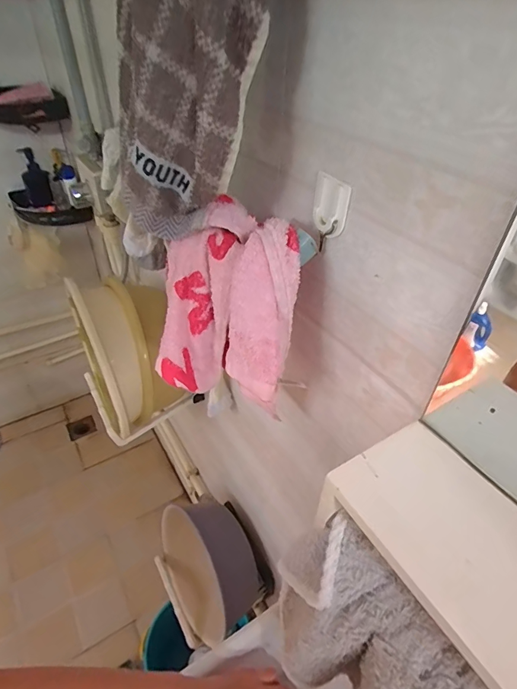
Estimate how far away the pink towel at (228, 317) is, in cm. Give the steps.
Edge pixels: (225, 194), (194, 393)
Physical size: about 19.2 cm
Size in pixels = sqrt((225 - 194)^2 + (393 - 194)^2) = 201 px
Focal length: about 400 px
Depth = focal length * physical size / size in pixels = 400 * 19.2 / 201 = 38.2 cm
